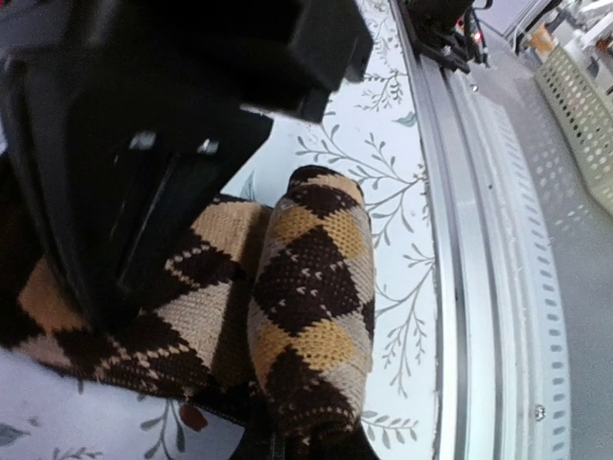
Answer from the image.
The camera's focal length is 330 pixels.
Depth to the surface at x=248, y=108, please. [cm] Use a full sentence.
The surface at x=248, y=108 is at a depth of 7.9 centimetres.
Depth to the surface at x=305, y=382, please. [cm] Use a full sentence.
The surface at x=305, y=382 is at a depth of 6.4 centimetres.
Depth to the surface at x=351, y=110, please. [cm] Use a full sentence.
The surface at x=351, y=110 is at a depth of 18.8 centimetres.
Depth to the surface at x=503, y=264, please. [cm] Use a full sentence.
The surface at x=503, y=264 is at a depth of 17.5 centimetres.
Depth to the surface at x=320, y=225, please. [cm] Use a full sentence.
The surface at x=320, y=225 is at a depth of 9.7 centimetres.
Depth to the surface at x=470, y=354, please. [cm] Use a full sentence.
The surface at x=470, y=354 is at a depth of 13.9 centimetres.
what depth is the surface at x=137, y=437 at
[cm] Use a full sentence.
From the look of it, the surface at x=137, y=437 is 8.2 centimetres from the camera.
